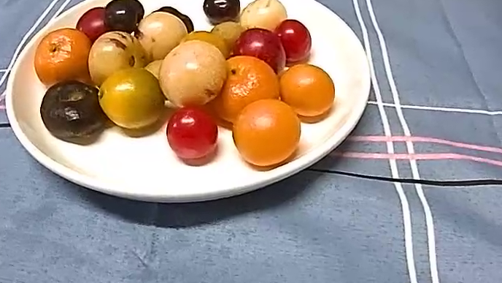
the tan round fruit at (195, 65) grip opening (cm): 4.1
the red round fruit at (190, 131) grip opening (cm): 3.0
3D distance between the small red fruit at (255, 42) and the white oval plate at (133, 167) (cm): 12.1
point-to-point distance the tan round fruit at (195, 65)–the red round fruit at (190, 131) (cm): 4.1
